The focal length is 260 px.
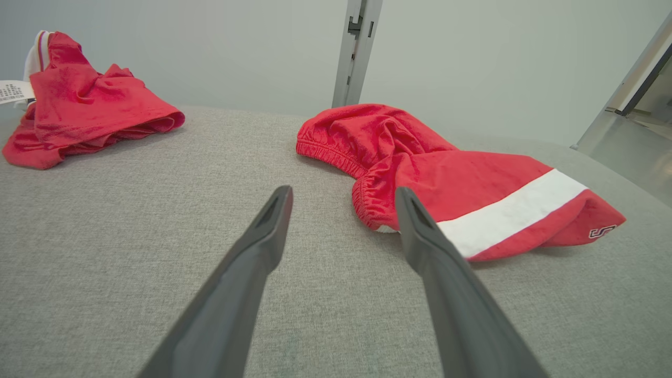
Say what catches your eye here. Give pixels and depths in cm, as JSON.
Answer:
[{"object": "garment", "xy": [451, 178], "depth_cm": 24.5}]

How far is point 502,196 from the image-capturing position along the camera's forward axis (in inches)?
9.69

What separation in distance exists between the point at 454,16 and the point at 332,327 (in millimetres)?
759

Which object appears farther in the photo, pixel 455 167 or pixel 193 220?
pixel 455 167

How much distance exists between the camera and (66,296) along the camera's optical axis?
14.8 cm

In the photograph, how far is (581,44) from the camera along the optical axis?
73.6 cm

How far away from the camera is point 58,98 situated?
0.254 metres

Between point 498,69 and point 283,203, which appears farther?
point 498,69

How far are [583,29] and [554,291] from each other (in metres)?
0.911

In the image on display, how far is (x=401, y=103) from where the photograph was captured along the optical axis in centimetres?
75.5

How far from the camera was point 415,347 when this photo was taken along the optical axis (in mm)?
165

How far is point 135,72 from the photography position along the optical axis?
585 millimetres

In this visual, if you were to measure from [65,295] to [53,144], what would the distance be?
16.2cm

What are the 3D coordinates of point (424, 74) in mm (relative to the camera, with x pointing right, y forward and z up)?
(248, 715, 300)

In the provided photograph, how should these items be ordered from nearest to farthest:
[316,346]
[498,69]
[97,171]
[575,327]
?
[316,346], [575,327], [97,171], [498,69]

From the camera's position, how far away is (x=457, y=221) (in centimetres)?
21.6

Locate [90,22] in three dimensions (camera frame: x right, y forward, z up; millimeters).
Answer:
(-526, 511, 339)

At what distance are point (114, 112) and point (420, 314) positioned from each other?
352 millimetres
